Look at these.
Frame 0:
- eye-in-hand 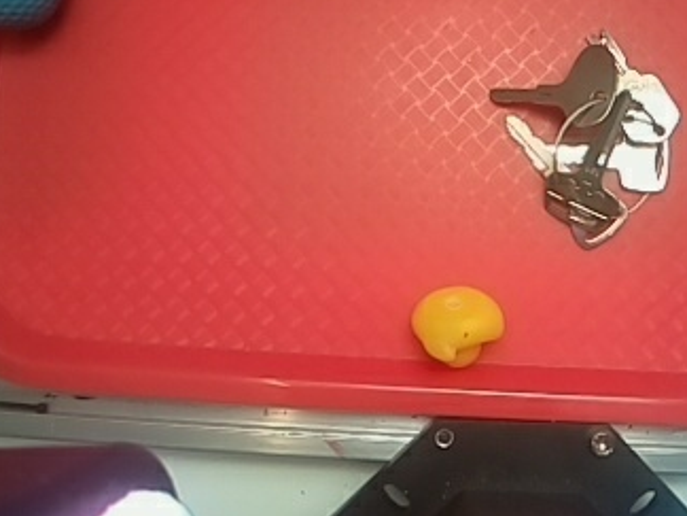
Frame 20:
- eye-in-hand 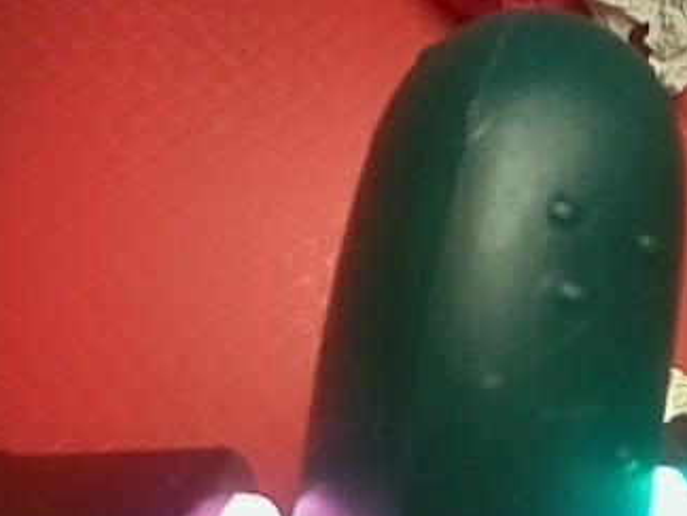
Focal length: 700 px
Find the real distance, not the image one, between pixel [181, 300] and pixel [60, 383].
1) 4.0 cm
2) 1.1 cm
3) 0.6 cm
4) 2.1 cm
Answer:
1
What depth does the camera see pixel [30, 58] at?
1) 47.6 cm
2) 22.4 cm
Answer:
2
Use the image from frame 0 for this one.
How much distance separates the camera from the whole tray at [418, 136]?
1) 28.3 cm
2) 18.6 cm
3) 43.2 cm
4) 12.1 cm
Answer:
1
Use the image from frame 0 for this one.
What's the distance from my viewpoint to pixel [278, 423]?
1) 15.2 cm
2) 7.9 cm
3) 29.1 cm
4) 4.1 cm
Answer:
3
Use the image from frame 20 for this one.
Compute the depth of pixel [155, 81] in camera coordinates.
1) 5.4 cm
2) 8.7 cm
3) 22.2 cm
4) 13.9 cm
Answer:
3
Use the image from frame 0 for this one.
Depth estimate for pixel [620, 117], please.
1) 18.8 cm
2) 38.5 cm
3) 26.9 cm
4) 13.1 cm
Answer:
3
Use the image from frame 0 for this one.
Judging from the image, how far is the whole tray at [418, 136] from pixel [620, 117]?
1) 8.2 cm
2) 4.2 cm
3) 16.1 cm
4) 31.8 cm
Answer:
1
